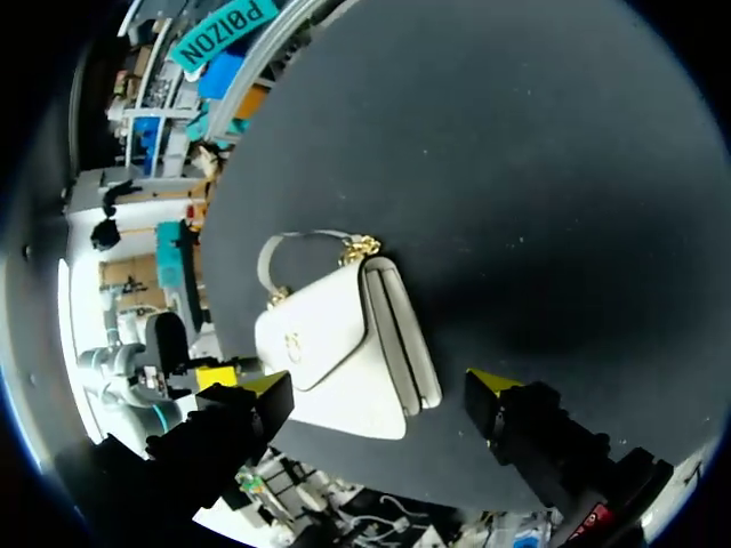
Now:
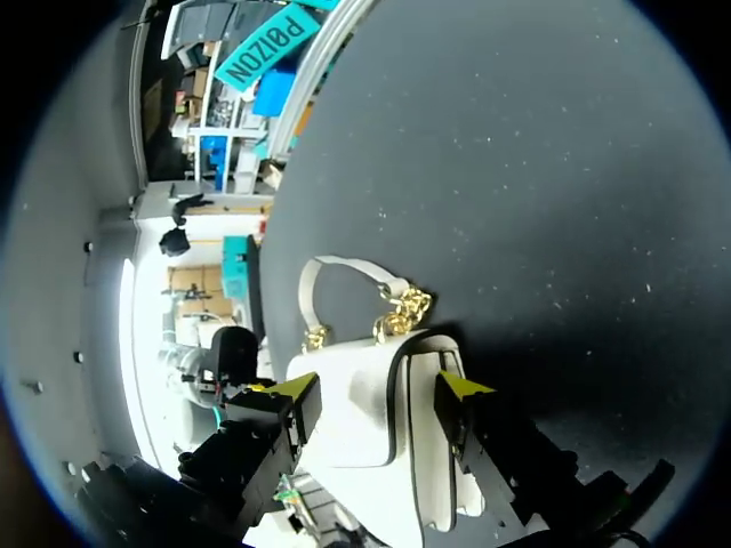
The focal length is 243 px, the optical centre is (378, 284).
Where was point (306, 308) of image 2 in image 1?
[265, 278]
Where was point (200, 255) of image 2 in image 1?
[130, 245]
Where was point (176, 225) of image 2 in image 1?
[106, 216]
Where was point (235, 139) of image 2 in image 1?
[168, 120]
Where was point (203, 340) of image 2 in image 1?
[141, 335]
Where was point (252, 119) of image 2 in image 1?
[187, 98]
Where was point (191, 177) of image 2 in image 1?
[121, 163]
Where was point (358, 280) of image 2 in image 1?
[315, 244]
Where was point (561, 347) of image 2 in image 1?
[468, 274]
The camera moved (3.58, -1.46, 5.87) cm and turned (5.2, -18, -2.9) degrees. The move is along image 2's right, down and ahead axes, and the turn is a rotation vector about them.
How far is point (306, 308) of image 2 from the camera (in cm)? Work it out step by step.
In image 1: (265, 278)
Lens distortion: too large to triangulate
Depth ≈ 30.0 cm
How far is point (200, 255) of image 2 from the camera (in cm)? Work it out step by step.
In image 1: (130, 245)
Lens distortion: too large to triangulate
Depth ≈ 265.8 cm
